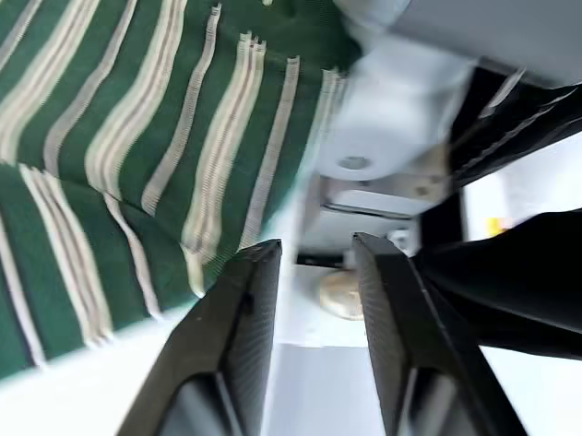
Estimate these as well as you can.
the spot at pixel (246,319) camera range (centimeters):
6.3
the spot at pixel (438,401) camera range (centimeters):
4.8
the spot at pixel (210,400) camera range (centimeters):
5.3
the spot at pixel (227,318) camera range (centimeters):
6.0
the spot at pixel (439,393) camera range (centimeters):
4.7
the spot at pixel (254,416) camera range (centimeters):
6.7
